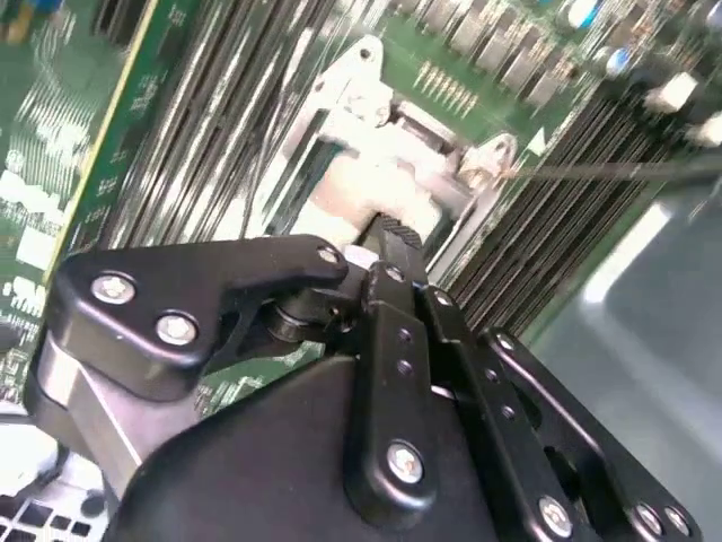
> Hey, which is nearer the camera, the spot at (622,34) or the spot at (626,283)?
Going with the spot at (622,34).
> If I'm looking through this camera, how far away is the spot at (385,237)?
Estimated at 149 millimeters.
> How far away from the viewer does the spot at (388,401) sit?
Somewhere near 75 millimeters.
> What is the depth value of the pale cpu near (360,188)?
Around 152 millimeters.
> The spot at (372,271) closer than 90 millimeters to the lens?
No
